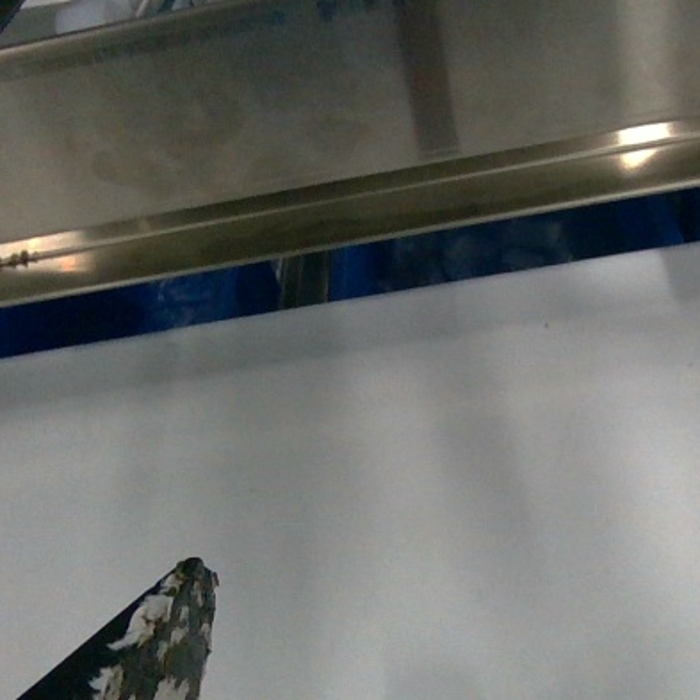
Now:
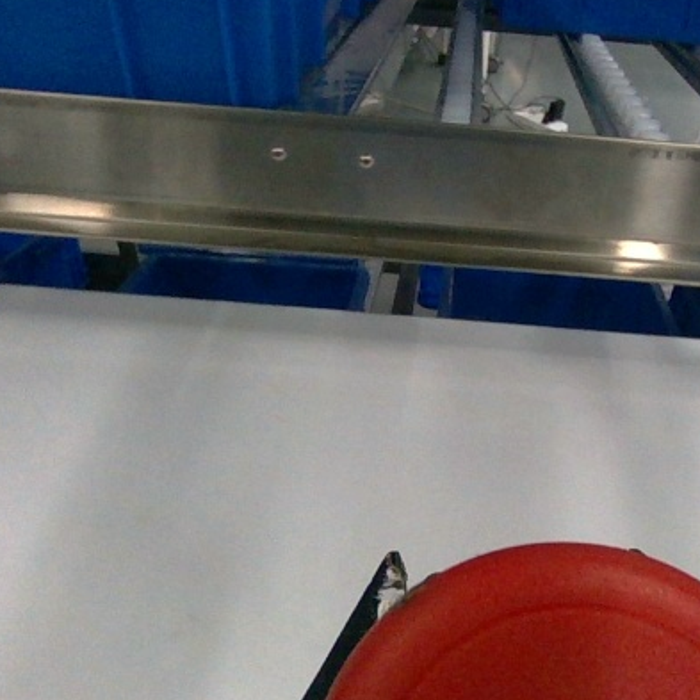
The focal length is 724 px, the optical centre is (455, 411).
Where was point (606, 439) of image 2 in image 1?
[463, 496]
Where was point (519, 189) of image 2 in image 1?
[158, 140]
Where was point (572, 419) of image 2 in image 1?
[409, 469]
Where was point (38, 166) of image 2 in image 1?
out of view
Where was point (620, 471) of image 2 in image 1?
[487, 555]
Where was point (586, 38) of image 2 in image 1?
out of view
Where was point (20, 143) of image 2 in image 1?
out of view
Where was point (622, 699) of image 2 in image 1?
on the gripper
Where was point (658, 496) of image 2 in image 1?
[549, 591]
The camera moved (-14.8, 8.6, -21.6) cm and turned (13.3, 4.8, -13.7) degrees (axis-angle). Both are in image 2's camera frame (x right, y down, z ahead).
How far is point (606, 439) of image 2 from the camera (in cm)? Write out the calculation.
In image 1: (463, 496)
Lens distortion: small
With the camera's turn undone = (463, 496) rotated by (-13.3, -4.8, 13.7) degrees = (359, 665)
Parallax in x = 359 − 606 = -247 px
Pixels from centre = 359 − 455 = -96 px
Depth = (focal length × move right − pixels from centre × move ahead) ÷ parallax = (724 × (-14.8) − (-96) × (-21.6)) ÷ (-247) = (-10715.2 − 2073.6) ÷ (-247) = -12788.8 ÷ (-247) = 51.8 cm
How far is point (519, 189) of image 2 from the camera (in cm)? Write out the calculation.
In image 1: (158, 140)
Lens distortion: small
With the camera's turn undone = (158, 140) rotated by (-13.3, -4.8, 13.7) degrees = (160, 246)
Parallax in x = 160 − 519 = -359 px
Pixels from centre = 160 − 455 = -295 px
Depth = (focal length × move right − pixels from centre × move ahead) ÷ parallax = (724 × (-14.8) − (-295) × (-21.6)) ÷ (-359) = (-10715.2 − 6372) ÷ (-359) = -17087.2 ÷ (-359) = 47.6 cm
